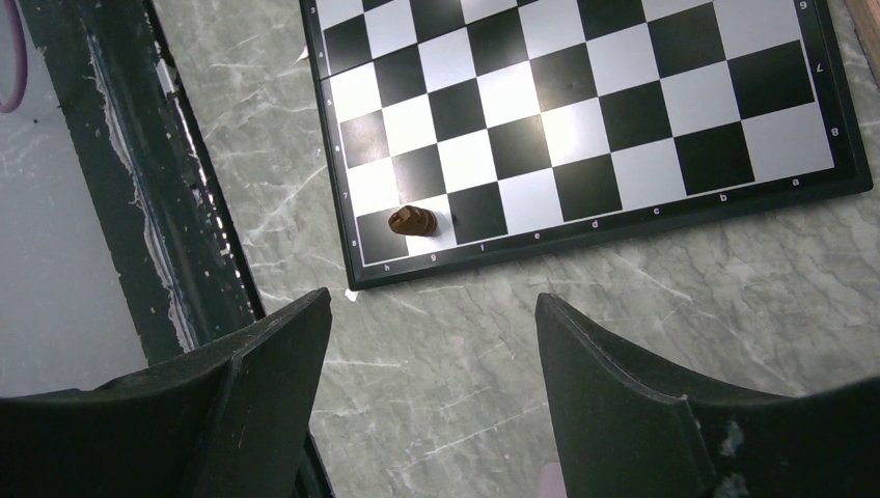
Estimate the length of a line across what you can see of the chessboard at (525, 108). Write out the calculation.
True size ~ 28.0 cm
Edges: (325, 145), (838, 53)
Apparent size = sqrt((838 - 325)**2 + (145 - 53)**2) = 521 px
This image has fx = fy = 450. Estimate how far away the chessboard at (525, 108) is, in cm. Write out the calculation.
Depth = focal length * true size / apparent size = 450 * 28.0 / 521 = 24.2 cm
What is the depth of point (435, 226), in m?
0.272
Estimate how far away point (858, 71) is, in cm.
22.1
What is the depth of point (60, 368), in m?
0.399
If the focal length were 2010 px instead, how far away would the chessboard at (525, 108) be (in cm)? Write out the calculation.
Depth = focal length * true size / apparent size = 2010 * 28.0 / 521 = 108.0 cm
